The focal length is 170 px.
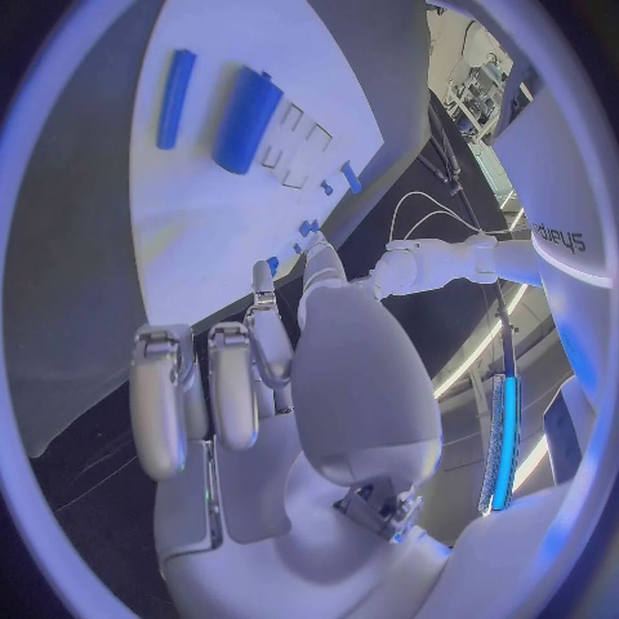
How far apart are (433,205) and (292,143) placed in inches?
28.78

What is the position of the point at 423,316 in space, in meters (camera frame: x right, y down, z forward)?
(0.708, 0.038, 0.876)

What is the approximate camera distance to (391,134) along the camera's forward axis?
27.1 cm

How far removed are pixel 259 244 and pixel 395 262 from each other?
0.306 metres

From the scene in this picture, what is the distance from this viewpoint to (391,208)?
2.156 ft

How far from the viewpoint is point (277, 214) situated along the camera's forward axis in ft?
0.834

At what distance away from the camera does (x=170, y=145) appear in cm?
7.1

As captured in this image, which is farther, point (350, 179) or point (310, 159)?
point (350, 179)

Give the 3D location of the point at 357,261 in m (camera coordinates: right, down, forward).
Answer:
(0.268, -0.187, 0.816)

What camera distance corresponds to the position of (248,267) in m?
0.319

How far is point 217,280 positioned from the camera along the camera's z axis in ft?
0.883

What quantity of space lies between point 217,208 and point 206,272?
96 mm

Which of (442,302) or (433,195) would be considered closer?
(433,195)

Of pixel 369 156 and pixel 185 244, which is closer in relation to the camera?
pixel 185 244

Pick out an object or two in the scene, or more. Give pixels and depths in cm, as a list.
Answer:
- cylinder (246,119): 8.4 cm

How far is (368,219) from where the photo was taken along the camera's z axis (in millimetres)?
730

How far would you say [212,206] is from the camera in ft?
0.505

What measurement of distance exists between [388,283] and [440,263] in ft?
0.513
